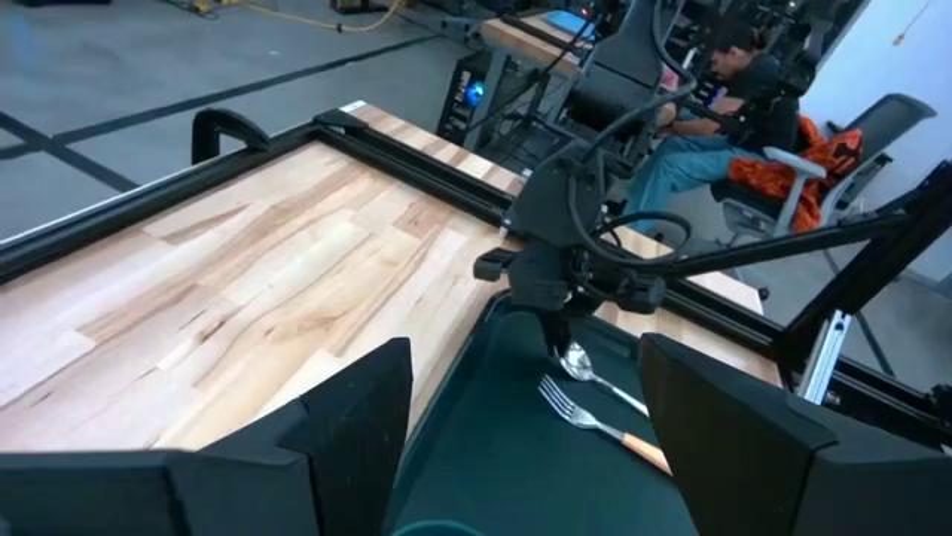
### Would the orange handle seen at [643, 447] be on the right or left hand side of a person facing the camera head-on?
left

### A stop to keep the fork seen at [567, 408] from being shoved away by the gripper should go on which side of the fork seen at [567, 408], left or right, in the camera's view?
right

